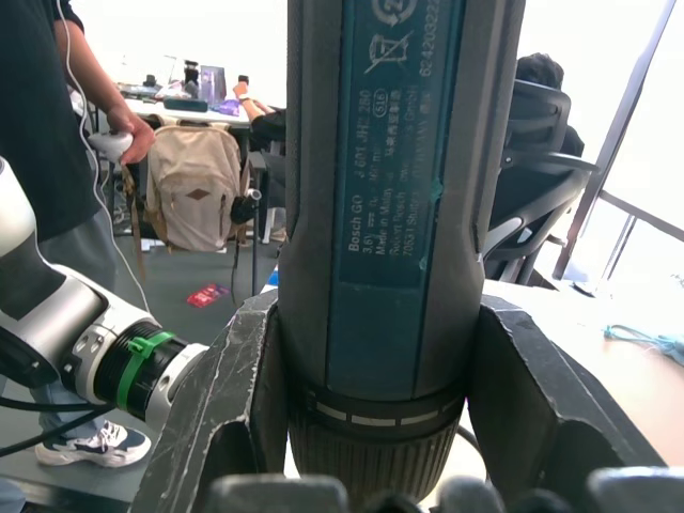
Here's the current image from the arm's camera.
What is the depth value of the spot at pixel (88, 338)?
10.1 in
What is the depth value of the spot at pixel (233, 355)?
2.6 in
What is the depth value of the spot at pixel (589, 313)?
24.9 in
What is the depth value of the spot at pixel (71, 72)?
30.6 in
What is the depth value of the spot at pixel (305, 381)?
3.0 in
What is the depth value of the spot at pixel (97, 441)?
39.5 in
